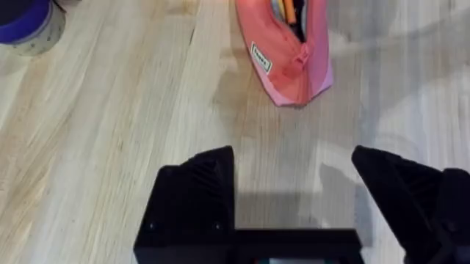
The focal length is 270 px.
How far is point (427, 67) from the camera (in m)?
0.331
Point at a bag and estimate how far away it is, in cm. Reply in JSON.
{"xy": [290, 61], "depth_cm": 26.8}
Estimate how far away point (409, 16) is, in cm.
35.2
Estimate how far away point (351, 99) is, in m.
0.328
